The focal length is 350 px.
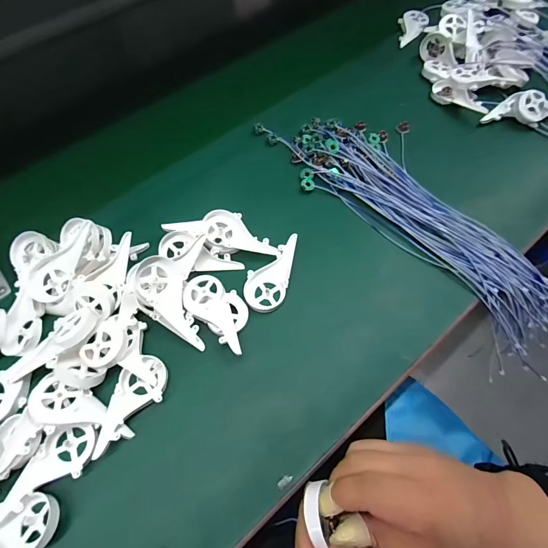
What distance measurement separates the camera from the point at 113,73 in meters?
1.261

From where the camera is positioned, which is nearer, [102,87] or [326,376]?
[326,376]

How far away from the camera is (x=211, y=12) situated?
1.234m

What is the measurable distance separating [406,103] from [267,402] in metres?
0.492

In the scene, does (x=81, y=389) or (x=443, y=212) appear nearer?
(x=81, y=389)

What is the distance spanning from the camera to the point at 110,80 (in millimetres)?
1272

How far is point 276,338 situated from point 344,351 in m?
0.075

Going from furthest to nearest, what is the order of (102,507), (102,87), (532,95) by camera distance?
1. (102,87)
2. (532,95)
3. (102,507)

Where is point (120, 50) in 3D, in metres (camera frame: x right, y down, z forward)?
(-0.530, -0.769, 1.216)

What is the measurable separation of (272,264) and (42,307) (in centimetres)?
24.9

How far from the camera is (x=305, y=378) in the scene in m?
0.353

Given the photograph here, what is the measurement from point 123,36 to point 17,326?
3.993 ft

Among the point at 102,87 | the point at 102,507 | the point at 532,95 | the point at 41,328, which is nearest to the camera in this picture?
the point at 102,507

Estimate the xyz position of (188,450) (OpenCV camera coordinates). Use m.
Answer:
(-0.080, 0.165, 0.330)

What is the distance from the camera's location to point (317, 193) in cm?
45.4

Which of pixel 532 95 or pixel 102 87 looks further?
pixel 102 87

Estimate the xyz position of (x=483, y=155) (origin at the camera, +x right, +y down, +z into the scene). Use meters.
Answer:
(0.311, -0.176, 0.525)

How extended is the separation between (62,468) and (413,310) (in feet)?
1.237

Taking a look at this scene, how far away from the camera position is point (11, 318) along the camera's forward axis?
364 mm

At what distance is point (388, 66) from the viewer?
0.571 metres

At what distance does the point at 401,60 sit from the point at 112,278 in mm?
553

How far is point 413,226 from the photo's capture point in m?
0.424

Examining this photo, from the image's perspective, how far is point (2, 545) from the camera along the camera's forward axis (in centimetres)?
28.4
